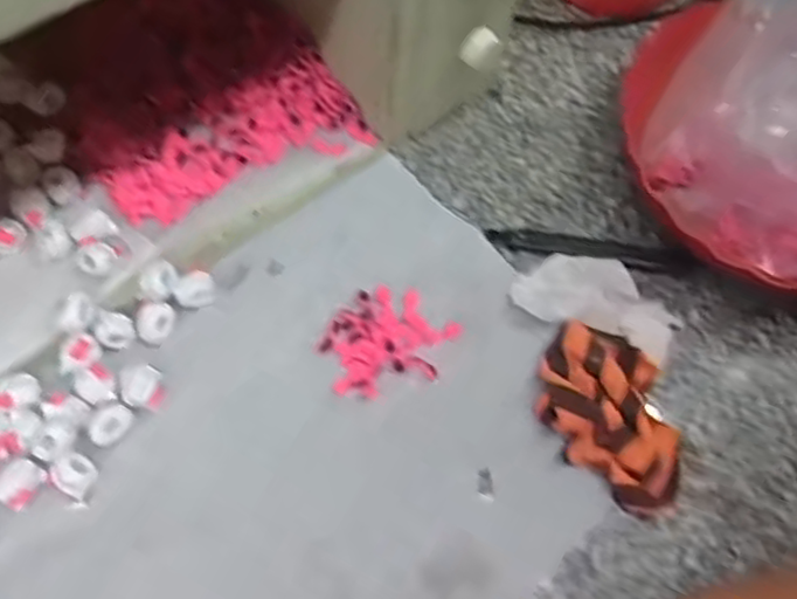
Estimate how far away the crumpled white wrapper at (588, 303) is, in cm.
49.7
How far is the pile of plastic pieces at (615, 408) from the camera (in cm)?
46.0
